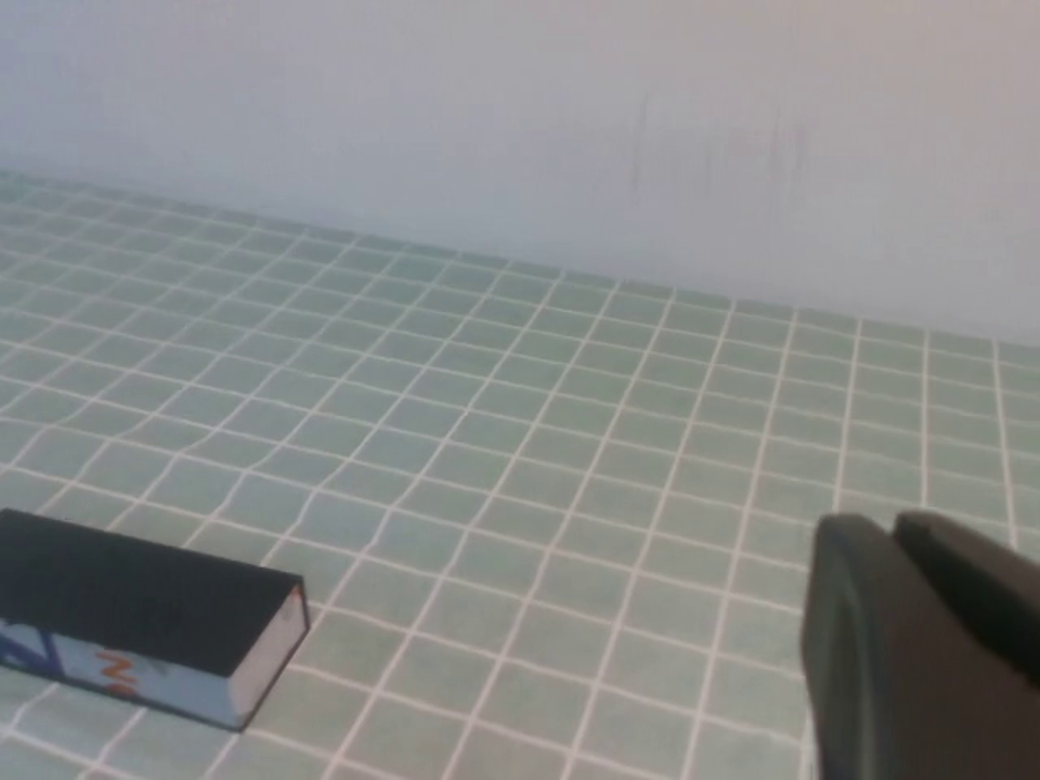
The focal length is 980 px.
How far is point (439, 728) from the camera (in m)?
0.464
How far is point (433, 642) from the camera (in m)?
0.509
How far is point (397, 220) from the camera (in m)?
0.863
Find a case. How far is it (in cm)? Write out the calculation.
Pixel: (148, 610)
Edge pixels: (125, 699), (160, 545)
Apparent size = sqrt((160 - 125)^2 + (699 - 545)^2) = 158 px
True size: about 7.3 cm
Depth = focal length * true size / apparent size = 980 * 7.3 / 158 = 45.3 cm
